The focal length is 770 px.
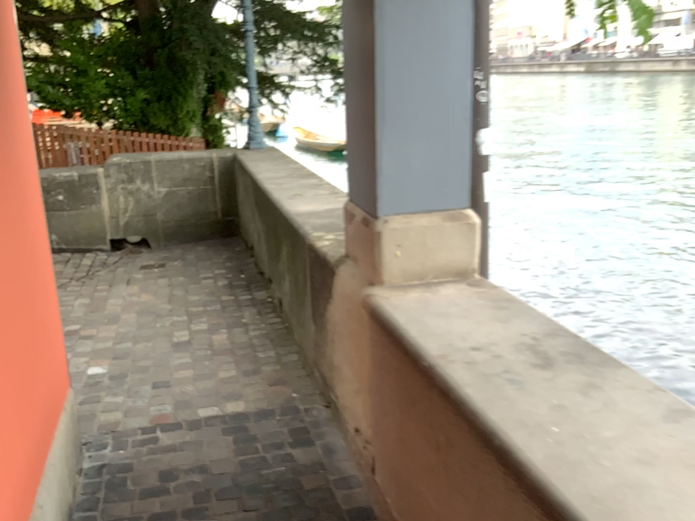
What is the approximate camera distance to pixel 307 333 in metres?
3.43

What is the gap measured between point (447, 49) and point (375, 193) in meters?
0.51

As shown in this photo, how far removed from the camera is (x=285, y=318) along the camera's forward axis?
4126mm

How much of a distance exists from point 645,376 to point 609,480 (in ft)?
1.73

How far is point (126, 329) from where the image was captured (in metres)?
4.38

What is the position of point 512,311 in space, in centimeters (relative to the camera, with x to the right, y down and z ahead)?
(46, 14, 219)

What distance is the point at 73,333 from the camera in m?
4.35

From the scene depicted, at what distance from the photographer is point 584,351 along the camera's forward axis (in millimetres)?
1882

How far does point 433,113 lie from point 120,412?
1824mm

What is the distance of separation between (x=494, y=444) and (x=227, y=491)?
138 centimetres

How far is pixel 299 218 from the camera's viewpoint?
366 centimetres

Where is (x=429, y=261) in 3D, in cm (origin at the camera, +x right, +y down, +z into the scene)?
(26, 0, 252)

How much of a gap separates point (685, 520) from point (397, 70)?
1581 mm

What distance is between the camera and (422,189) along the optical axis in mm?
2512

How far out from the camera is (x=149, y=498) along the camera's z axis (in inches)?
99.8

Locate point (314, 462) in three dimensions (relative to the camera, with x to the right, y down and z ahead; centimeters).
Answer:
(-12, 73, 276)

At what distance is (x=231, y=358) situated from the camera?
12.6ft

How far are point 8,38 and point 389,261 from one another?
54.1 inches
